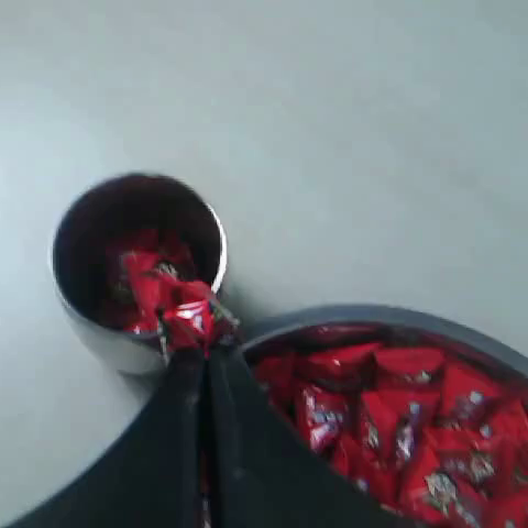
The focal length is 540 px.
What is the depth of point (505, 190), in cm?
30.3
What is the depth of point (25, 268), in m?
0.281
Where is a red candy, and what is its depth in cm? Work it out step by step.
Location: (319, 409)
Edges: (295, 412), (342, 428)
Apparent span = √((342 - 295)² + (428 - 412)²) = 50 px
Real span ≈ 2.1 cm
Distance from the camera = focal length · real span / apparent span = 540 · 2.1 / 50 = 22.7 cm
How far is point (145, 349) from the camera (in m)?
0.200
